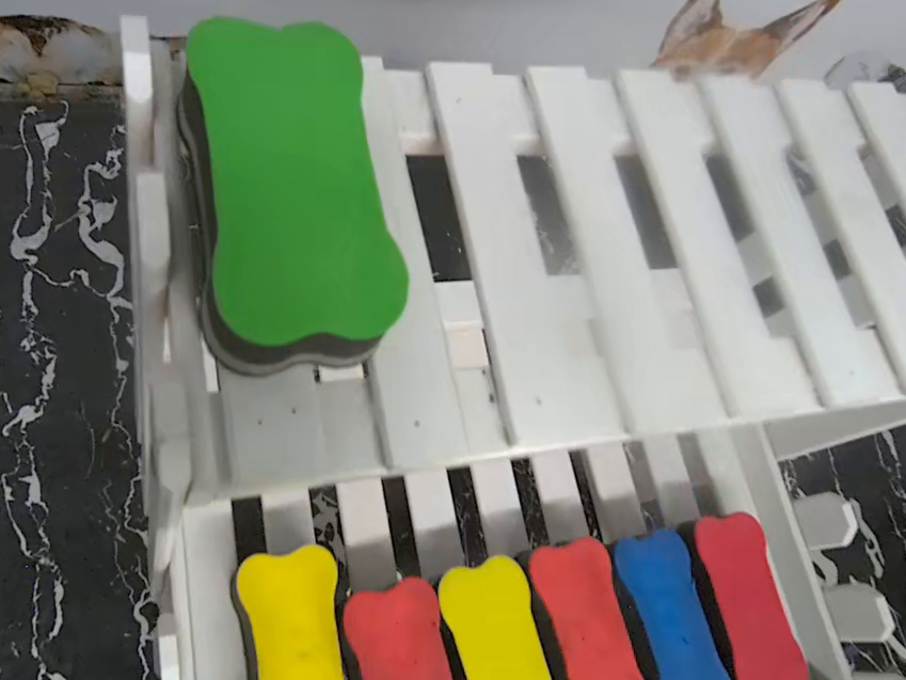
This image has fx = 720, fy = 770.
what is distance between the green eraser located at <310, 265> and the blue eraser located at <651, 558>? 229 mm
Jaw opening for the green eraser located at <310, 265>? 33 mm
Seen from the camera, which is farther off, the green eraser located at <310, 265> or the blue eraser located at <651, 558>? the blue eraser
